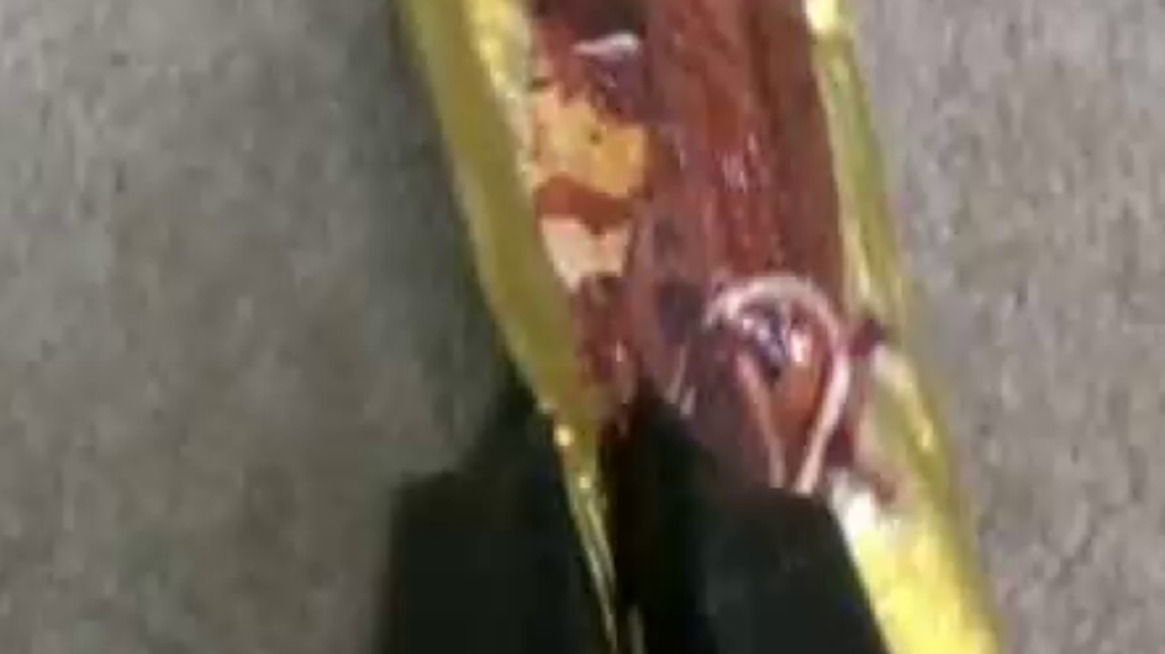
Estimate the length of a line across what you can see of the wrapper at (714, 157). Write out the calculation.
True size ≈ 4.7 cm
Endpoints: (466, 211), (868, 124)
Size in pixels = √((868 - 466)² + (211 - 124)²) = 411 px
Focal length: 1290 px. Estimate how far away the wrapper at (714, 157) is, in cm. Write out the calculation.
Distance = focal length × true size / size in pixels = 1290 × 4.7 / 411 = 14.8 cm
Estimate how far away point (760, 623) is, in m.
0.11
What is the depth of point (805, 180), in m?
0.14
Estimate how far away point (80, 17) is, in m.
0.14
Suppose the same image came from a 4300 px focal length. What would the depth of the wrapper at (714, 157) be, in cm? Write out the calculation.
Distance = focal length × true size / size in pixels = 4300 × 4.7 / 411 = 49.2 cm
